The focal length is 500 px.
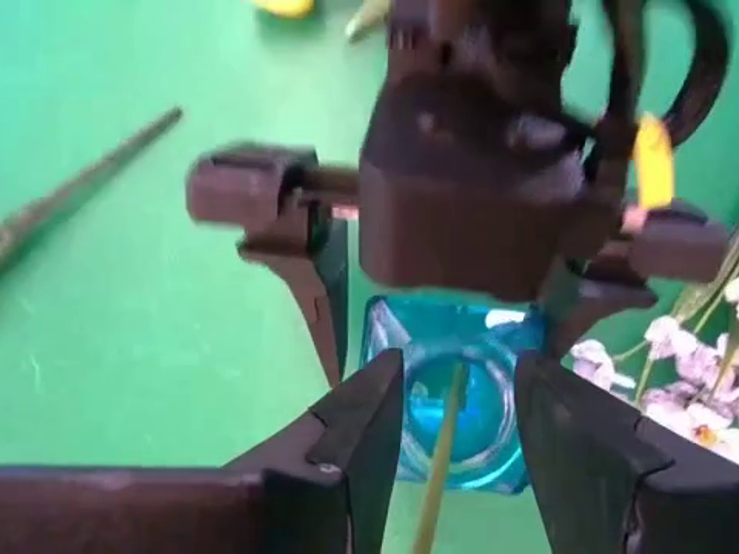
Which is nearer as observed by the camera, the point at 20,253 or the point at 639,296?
the point at 639,296

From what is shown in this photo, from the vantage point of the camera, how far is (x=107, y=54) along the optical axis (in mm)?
320

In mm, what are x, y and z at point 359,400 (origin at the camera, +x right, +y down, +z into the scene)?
(-1, 19, 77)

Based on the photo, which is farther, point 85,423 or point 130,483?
point 85,423

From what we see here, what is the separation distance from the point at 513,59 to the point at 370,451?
0.126 meters

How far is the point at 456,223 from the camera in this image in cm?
12.1

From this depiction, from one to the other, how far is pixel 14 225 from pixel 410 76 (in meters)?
0.273

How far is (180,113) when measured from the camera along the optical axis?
1.021ft

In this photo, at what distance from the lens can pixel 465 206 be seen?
119 millimetres

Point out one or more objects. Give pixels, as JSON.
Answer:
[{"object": "thin green stem", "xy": [441, 447]}]

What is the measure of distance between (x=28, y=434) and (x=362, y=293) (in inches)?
8.03

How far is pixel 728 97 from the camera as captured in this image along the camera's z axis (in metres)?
0.283

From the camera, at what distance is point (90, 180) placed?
31.0cm

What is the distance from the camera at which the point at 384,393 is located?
8.0 cm

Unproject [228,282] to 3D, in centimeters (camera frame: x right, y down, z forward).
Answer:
(-8.0, 0.3, 29.6)

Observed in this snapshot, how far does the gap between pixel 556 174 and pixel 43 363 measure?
0.303 metres

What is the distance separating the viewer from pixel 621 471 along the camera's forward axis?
5.7 centimetres

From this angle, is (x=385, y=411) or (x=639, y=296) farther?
(x=639, y=296)
